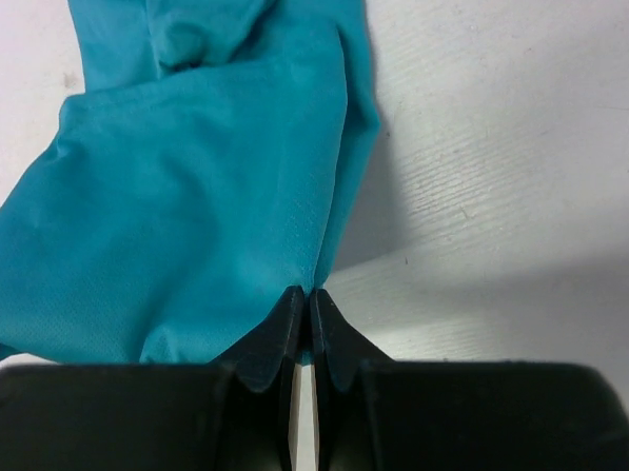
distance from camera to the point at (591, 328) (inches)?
7.4in
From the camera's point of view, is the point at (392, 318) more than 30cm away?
no
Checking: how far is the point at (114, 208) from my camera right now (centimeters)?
22.5cm
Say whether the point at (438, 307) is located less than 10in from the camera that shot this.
yes
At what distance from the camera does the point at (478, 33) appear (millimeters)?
205mm
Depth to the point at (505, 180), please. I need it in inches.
8.0in
